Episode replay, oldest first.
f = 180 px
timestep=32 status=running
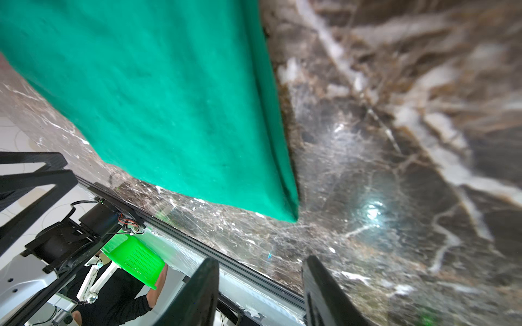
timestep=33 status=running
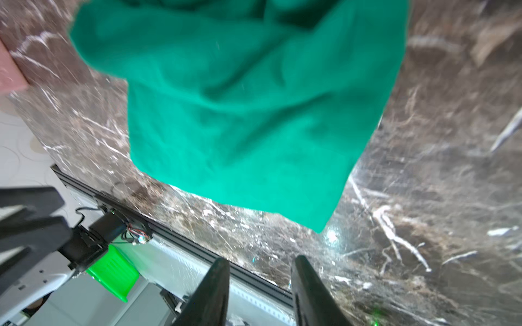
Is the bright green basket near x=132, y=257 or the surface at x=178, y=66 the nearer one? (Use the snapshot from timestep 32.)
Between the bright green basket near x=132, y=257 and the surface at x=178, y=66, the one more in the foreground is the surface at x=178, y=66.
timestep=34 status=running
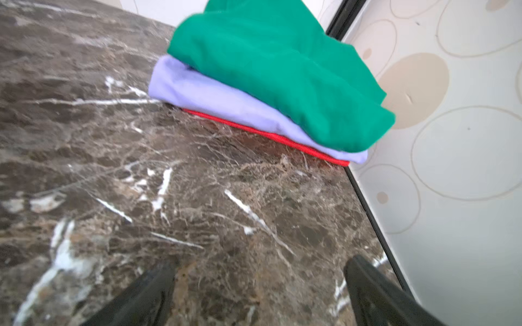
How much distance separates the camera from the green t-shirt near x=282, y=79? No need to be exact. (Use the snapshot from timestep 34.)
The green t-shirt near x=282, y=79 sits 18 cm from the camera.
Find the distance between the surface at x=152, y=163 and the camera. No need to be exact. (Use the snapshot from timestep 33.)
The surface at x=152, y=163 sits 21 cm from the camera.
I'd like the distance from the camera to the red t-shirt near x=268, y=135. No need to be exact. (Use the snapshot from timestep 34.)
Along the camera's viewing axis, the red t-shirt near x=268, y=135 is 24 cm out.
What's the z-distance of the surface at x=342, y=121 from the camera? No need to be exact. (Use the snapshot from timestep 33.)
The z-distance from the camera to the surface at x=342, y=121 is 11 cm.
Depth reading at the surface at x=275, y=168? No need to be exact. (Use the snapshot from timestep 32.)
Along the camera's viewing axis, the surface at x=275, y=168 is 9 cm out.
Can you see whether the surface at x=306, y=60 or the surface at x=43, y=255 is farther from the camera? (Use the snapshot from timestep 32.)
For the surface at x=306, y=60 versus the surface at x=43, y=255, the deeper object is the surface at x=43, y=255.
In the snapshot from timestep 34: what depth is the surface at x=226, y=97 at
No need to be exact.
The depth of the surface at x=226, y=97 is 19 cm.
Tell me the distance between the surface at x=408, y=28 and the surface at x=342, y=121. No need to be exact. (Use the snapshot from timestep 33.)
As the crow flies, the surface at x=408, y=28 to the surface at x=342, y=121 is 6 cm.
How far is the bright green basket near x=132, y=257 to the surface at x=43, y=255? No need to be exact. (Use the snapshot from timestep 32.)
Taking depth into account, the bright green basket near x=132, y=257 and the surface at x=43, y=255 are 46 cm apart.
